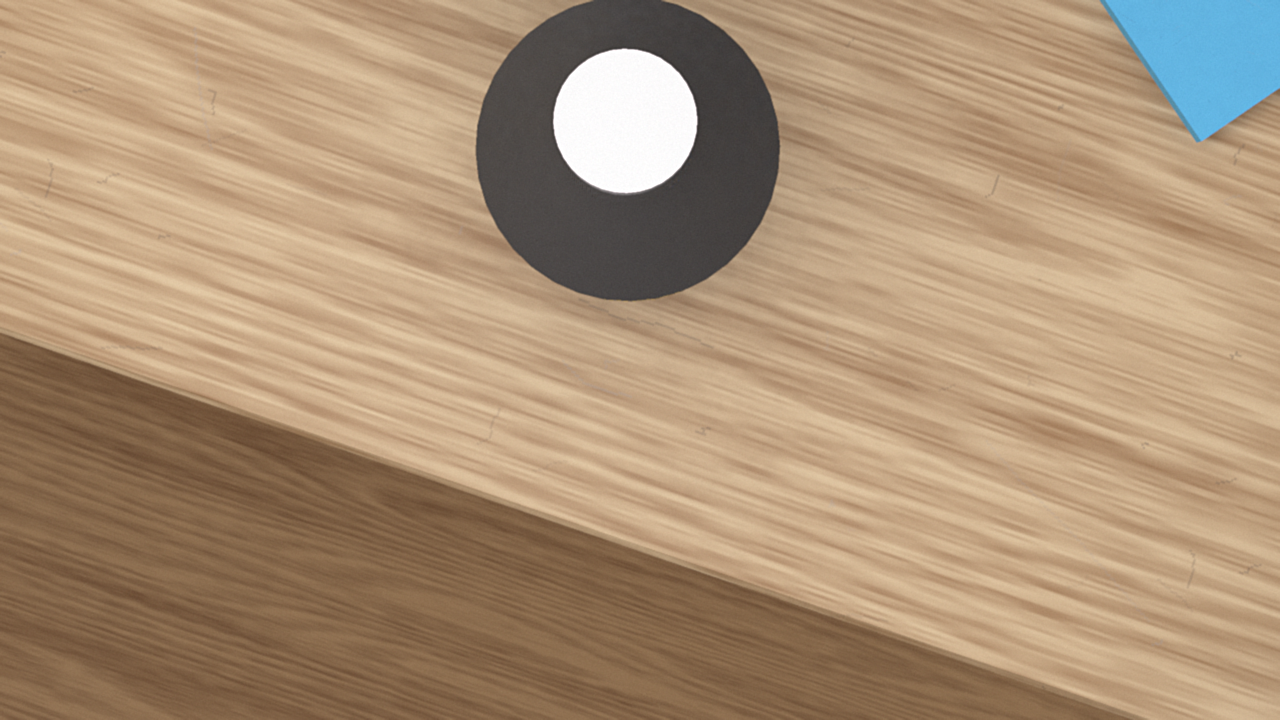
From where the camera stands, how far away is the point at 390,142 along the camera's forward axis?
926mm

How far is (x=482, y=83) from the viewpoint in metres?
0.925

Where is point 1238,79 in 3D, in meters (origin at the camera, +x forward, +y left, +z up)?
(0.916, -0.185, 0.087)

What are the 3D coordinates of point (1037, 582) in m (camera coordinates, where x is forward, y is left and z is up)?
(0.928, -0.124, -0.070)

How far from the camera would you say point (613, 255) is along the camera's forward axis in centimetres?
71.5

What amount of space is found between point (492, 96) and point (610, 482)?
221 millimetres

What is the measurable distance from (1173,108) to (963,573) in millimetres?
159

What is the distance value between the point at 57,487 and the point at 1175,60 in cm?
108.1

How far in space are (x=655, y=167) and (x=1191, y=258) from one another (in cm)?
34.5

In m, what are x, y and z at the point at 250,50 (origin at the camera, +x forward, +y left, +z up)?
(0.925, 0.121, 0.096)

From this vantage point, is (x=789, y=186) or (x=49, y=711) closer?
(x=789, y=186)

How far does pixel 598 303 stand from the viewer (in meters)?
0.926

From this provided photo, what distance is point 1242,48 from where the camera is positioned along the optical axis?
91.6 centimetres

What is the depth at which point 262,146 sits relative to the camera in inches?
36.44

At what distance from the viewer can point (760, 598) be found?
184.6 cm

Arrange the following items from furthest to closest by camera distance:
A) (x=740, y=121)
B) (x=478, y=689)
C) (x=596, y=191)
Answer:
(x=478, y=689) → (x=740, y=121) → (x=596, y=191)

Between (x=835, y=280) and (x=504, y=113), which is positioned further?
(x=835, y=280)

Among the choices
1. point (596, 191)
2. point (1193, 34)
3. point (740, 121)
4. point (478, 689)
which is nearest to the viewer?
point (596, 191)

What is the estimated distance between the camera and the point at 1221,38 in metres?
0.916

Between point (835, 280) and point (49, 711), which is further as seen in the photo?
point (49, 711)

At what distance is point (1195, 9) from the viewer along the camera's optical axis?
916 mm

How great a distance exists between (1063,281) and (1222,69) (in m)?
0.081

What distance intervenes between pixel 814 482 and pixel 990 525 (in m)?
0.057
